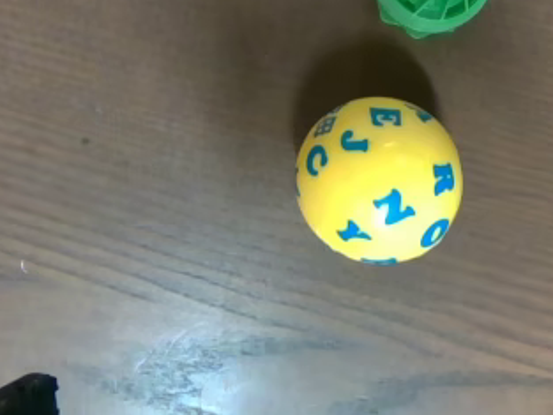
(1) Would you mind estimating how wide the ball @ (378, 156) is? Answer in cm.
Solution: 6.1
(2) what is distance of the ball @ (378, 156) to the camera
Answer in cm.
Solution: 20.0
